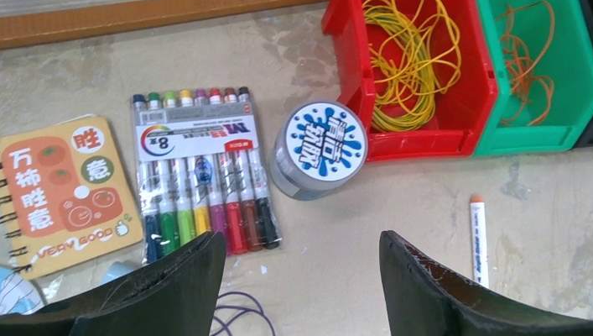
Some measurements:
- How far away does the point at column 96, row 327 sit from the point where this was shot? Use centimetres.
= 6.4
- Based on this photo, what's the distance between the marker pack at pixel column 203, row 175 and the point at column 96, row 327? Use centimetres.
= 23.1
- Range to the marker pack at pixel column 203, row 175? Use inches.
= 11.4
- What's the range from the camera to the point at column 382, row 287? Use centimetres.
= 30.8
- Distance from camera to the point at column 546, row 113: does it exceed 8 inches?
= yes
